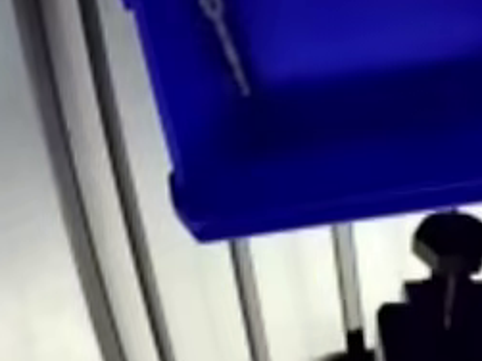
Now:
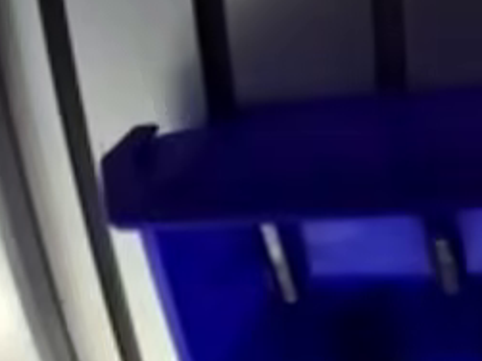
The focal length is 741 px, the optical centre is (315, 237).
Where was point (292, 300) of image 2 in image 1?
[247, 93]
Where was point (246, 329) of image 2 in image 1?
[212, 110]
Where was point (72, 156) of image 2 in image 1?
[81, 9]
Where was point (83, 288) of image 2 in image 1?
[86, 116]
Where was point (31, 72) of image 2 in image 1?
out of view
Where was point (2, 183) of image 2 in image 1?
[30, 31]
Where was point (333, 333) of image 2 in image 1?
[275, 112]
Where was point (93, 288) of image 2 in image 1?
[93, 114]
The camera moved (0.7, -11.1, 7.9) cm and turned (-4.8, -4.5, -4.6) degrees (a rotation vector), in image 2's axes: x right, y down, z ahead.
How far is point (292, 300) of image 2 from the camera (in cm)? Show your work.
Same point in image 1: (247, 93)
Lens distortion: small
With the camera's turn undone = (247, 93) rotated by (4.8, 4.5, 4.6) degrees = (319, 25)
Disparity in y = 25 - 300 = -275 px
Pixels from centre = 25 - 237 = -212 px
Depth = (focal length · move down - pixels from centre · move ahead) / disparity = (741 · (-11.1) - (-212) · 7.9) / (-275) = (-8225.1 - (-1674.8)) / (-275) = -6550.3 / (-275) = 23.8 cm
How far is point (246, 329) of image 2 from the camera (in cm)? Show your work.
Same point in image 1: (212, 110)
Lens distortion: small
With the camera's turn undone = (212, 110) rotated by (4.8, 4.5, 4.6) degrees = (283, 41)
Disparity in y = 41 - 329 = -288 px
Pixels from centre = 41 - 237 = -196 px
Depth = (focal length · move down - pixels from centre · move ahead) / disparity = (741 · (-11.1) - (-196) · 7.9) / (-288) = (-8225.1 - (-1548.4)) / (-288) = -6676.7 / (-288) = 23.2 cm
